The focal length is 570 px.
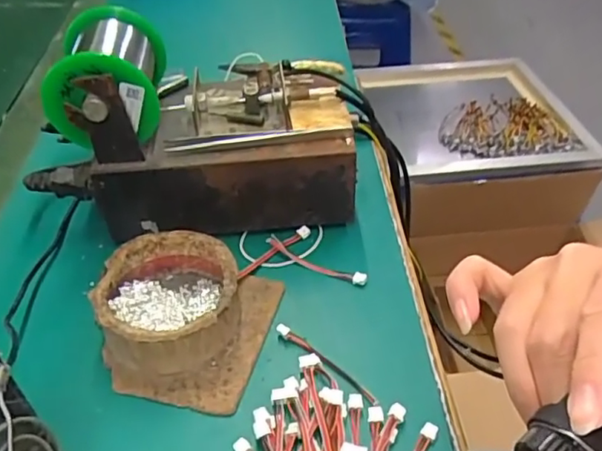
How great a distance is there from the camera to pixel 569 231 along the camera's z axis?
1196mm

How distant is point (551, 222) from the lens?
1.167 metres

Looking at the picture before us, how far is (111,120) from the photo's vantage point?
1.171ft

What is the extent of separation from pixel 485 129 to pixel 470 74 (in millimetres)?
265

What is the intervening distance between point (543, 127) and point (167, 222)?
987mm

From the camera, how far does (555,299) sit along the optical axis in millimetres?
219

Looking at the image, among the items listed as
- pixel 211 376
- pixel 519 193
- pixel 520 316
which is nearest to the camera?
pixel 520 316

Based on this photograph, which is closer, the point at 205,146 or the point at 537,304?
the point at 537,304

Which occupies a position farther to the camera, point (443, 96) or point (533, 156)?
point (443, 96)

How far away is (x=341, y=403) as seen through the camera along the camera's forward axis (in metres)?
0.313

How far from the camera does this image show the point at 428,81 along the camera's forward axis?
137.3 cm

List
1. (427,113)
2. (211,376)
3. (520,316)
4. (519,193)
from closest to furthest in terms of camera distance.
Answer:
(520,316), (211,376), (519,193), (427,113)

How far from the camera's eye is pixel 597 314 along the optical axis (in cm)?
19.0

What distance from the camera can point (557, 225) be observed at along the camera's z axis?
1176 mm

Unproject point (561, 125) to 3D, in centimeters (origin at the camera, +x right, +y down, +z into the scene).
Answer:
(53.8, -20.6, 118.6)

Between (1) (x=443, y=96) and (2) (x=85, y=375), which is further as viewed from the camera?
(1) (x=443, y=96)

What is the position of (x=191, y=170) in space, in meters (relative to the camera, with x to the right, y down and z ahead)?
(-0.073, -0.037, 0.381)

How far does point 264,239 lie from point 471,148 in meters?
0.818

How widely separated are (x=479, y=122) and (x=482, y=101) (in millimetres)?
126

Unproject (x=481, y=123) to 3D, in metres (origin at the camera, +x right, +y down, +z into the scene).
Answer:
(0.377, -0.213, 1.198)

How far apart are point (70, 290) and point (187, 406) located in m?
0.131

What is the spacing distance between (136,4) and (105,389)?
716 millimetres

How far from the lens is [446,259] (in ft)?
3.828
